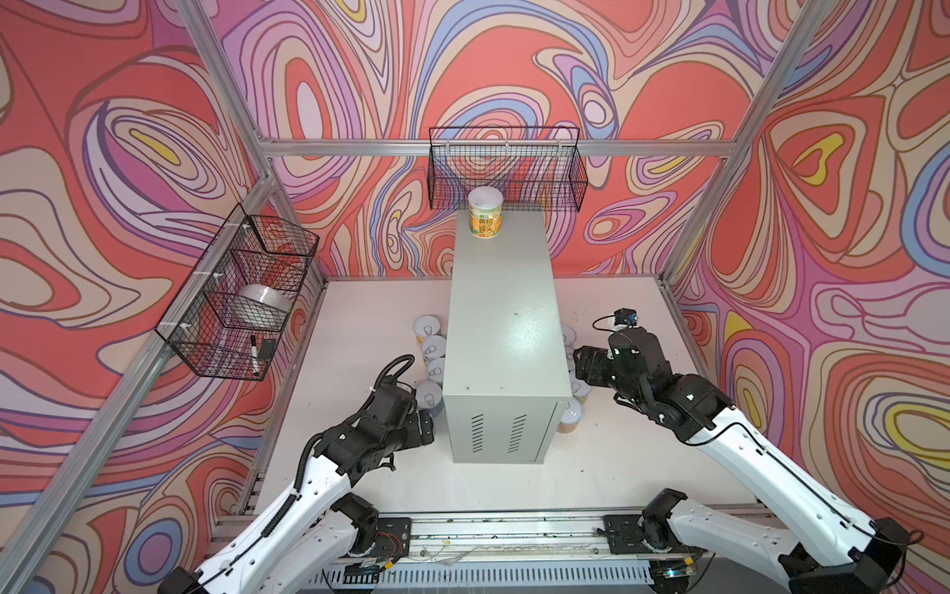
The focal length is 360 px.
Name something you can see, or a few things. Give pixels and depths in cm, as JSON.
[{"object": "orange green labelled can", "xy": [569, 423], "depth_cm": 85.2}, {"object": "can right row back", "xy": [569, 336], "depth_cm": 101.4}, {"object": "silver tape roll", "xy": [261, 305], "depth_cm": 71.5}, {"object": "grey metal cabinet", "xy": [506, 386], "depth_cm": 58.8}]
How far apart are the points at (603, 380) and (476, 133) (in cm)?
68.0
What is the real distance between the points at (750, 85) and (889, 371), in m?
0.669
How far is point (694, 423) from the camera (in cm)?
47.5
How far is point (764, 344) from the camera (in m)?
0.849
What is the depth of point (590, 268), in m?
1.272
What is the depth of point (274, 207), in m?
1.009
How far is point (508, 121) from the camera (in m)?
0.905
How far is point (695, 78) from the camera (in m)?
0.827
